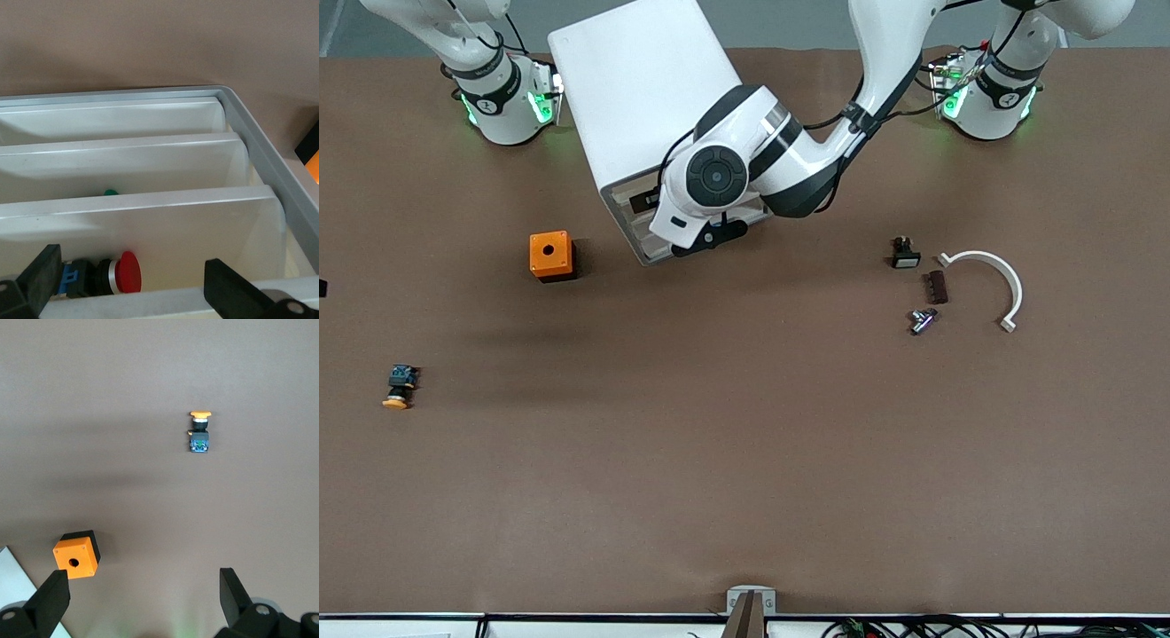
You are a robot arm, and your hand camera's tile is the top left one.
### What offset, measured in the gripper's frame, separates the fingertips from the red-capped push button at (107,275), in cm? Digits only. Count right and down and forward as positive.
[-2.6, 3.3, 4.1]

### what move, relative to the hand itself, reaches the drawer at (138,220)
In cm, please. Digits only. Count right and down and forward as positive.
[0.0, -1.9, 2.1]

